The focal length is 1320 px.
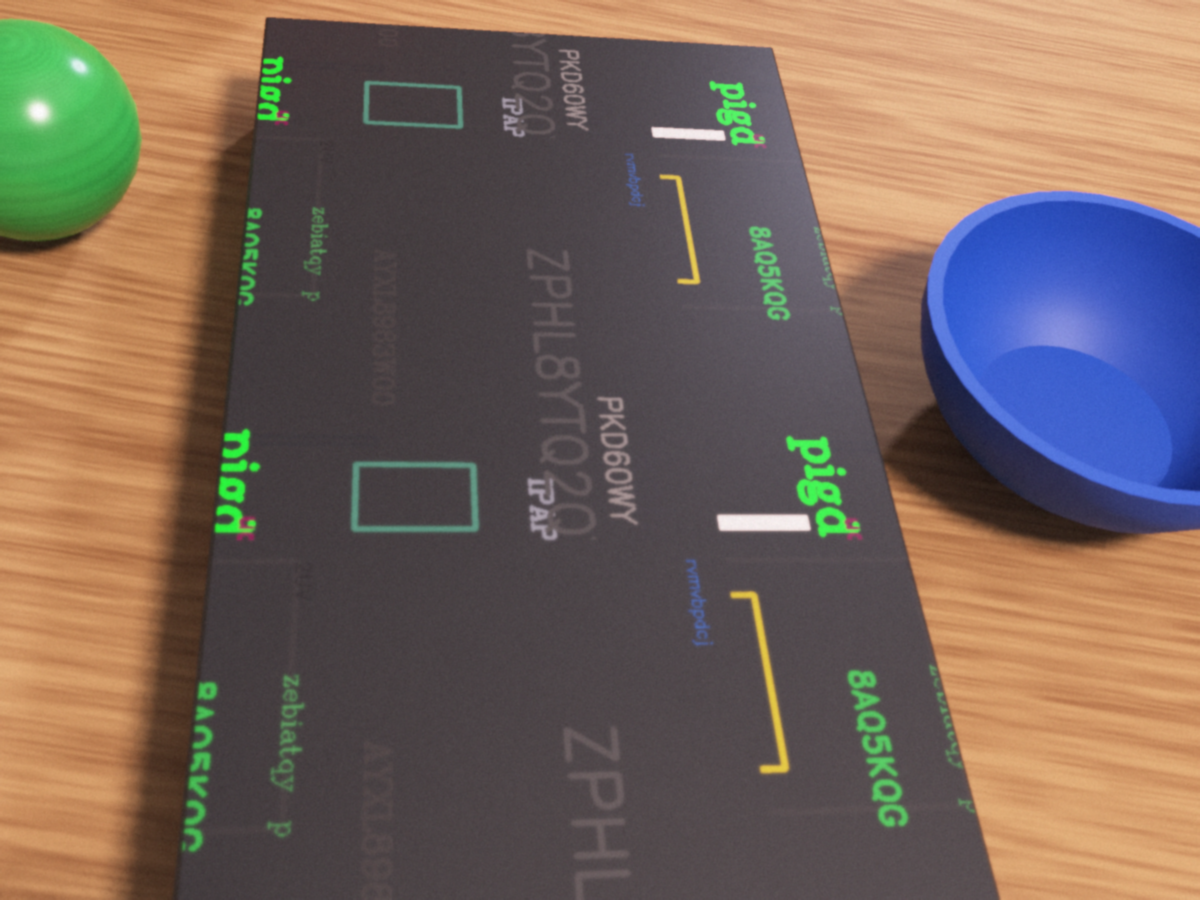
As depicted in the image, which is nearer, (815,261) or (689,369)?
(689,369)

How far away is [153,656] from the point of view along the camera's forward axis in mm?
222

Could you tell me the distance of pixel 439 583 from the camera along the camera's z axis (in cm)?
20.7

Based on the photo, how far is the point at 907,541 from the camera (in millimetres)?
258

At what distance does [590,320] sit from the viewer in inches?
9.66

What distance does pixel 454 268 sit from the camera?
0.25m

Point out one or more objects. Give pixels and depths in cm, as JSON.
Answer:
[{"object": "bowl", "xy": [1073, 355], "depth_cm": 29.0}]

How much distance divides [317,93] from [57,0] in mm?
96

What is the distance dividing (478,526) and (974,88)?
212 millimetres

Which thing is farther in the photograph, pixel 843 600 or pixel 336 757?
pixel 843 600

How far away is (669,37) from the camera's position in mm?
348

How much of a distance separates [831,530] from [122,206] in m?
0.17

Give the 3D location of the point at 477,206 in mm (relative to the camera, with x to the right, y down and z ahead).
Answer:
(-24, -48, 260)

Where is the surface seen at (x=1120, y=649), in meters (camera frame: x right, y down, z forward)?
(0.098, 0.038, 0.249)

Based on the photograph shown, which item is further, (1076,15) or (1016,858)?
(1076,15)

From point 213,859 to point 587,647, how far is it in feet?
0.20

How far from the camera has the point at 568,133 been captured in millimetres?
277

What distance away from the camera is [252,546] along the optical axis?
20.7 centimetres
